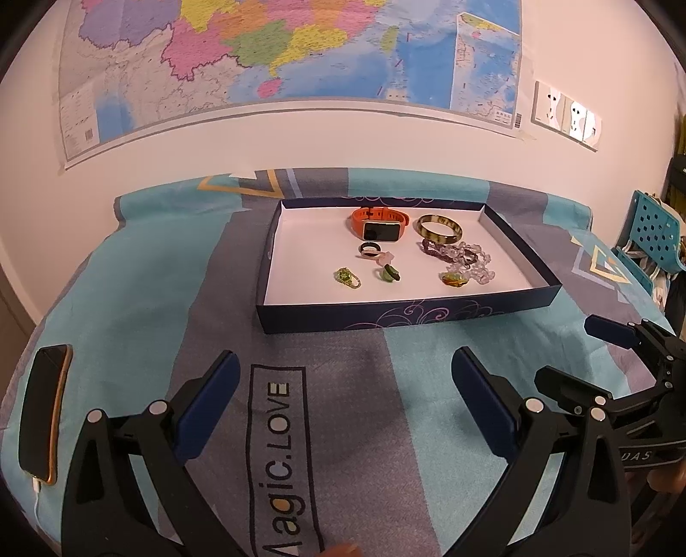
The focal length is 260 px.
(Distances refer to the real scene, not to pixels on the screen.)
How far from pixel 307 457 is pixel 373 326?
11.1 cm

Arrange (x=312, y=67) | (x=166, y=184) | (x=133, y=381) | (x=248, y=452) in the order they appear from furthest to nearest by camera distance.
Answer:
1. (x=166, y=184)
2. (x=312, y=67)
3. (x=133, y=381)
4. (x=248, y=452)

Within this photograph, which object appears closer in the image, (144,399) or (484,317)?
(144,399)

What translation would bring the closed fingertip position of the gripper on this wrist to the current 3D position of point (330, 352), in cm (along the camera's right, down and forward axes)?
(-1.0, 2.1, 5.9)

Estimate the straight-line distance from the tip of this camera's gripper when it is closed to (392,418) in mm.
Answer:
68

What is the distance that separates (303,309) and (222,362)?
95mm

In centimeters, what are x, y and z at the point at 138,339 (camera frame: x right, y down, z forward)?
(-18.4, 5.6, 17.7)

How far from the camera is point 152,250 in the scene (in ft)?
0.926

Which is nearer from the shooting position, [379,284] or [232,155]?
[379,284]

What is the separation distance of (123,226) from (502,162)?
2.326ft

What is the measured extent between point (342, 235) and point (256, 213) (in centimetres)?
13.6

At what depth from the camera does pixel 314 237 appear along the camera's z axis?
303mm

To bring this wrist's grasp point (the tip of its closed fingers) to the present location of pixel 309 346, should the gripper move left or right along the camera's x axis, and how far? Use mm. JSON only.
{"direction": "left", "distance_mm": 26}

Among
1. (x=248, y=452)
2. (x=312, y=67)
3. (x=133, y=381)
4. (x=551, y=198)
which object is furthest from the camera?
(x=551, y=198)

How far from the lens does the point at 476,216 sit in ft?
1.174

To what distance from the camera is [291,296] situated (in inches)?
8.98

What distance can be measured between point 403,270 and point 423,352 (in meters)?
0.096

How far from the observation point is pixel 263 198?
38.7 centimetres

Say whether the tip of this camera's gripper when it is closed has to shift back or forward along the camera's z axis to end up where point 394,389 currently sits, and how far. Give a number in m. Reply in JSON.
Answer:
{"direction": "forward", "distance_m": 0.037}

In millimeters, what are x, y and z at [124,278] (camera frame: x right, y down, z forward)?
(-265, 3, 235)

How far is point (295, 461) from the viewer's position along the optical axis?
0.125 metres

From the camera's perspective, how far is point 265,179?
36.9 centimetres

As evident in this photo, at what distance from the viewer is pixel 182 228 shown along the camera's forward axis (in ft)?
1.088

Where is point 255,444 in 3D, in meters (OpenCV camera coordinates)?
(-0.054, 0.102, 0.131)

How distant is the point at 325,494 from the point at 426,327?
15.1cm

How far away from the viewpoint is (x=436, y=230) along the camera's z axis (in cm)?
33.1

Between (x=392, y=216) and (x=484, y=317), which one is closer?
(x=484, y=317)
